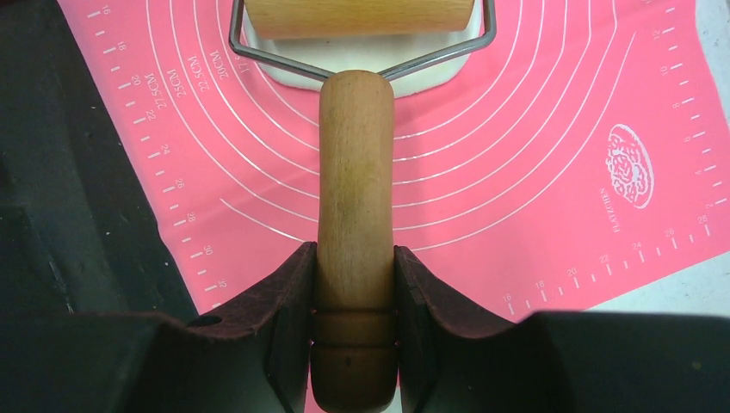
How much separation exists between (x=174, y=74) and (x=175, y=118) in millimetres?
23

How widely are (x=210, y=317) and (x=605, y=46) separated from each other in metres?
0.225

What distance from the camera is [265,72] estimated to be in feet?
0.628

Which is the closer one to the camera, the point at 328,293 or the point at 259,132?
the point at 328,293

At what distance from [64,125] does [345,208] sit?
0.559 feet

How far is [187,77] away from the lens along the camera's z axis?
0.193 meters

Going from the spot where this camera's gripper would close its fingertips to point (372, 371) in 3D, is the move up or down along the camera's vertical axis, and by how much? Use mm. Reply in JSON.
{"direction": "down", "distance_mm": 32}

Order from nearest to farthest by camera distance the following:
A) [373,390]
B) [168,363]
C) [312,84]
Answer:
1. [168,363]
2. [373,390]
3. [312,84]

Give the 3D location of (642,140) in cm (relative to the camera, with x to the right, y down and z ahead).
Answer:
(15.1, -3.5, 19.9)

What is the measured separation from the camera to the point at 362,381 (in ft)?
0.371

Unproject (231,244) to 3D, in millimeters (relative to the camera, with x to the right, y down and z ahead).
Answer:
(-69, 21, 199)

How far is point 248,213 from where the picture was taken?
0.198 metres

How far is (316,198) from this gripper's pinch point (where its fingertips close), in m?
0.058

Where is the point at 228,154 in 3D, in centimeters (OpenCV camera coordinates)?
(-7.0, -2.7, 19.6)

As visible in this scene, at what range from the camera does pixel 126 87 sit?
0.193 m

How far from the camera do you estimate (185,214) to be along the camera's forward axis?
19.7 centimetres

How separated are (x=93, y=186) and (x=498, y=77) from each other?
0.221 meters

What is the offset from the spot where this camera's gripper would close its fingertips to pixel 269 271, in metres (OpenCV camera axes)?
(-0.047, 0.017, 0.051)

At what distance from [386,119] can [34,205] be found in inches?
7.63

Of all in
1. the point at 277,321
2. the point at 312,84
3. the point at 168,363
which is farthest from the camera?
the point at 312,84

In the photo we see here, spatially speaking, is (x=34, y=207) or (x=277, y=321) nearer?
(x=277, y=321)

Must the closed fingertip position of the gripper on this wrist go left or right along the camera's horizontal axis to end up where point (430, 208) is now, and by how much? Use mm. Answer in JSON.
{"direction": "right", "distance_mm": 40}

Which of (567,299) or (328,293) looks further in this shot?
(567,299)

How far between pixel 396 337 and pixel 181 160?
14.5 centimetres

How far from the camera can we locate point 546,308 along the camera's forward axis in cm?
20.4

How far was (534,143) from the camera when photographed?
0.649ft

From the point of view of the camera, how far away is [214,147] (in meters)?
0.195
